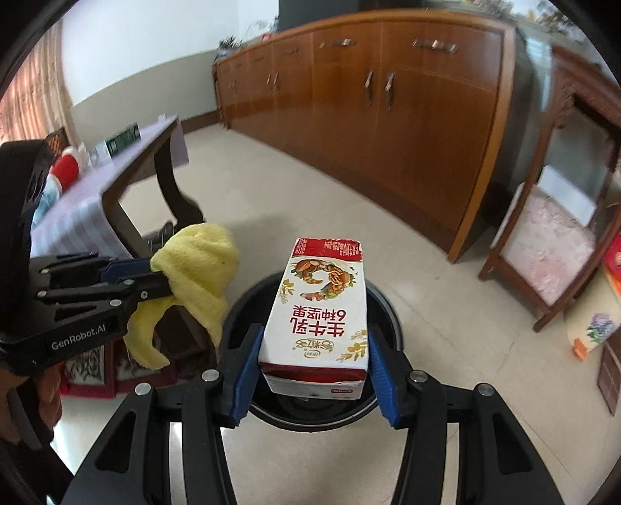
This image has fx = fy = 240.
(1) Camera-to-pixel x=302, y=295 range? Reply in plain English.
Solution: 12.8 centimetres, roughly.
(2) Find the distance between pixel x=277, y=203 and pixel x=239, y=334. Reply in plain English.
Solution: About 71.4 centimetres, straight-line.
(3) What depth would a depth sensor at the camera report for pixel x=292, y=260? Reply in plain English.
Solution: I'd estimate 15.1 centimetres.
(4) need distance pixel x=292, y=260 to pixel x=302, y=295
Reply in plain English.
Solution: Somewhere around 3.1 centimetres.
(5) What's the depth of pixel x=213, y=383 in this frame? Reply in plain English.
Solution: 6.8 centimetres.
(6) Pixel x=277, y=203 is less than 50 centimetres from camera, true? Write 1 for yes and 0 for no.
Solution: 0
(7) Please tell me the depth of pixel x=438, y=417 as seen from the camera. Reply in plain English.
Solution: About 5.3 centimetres from the camera.
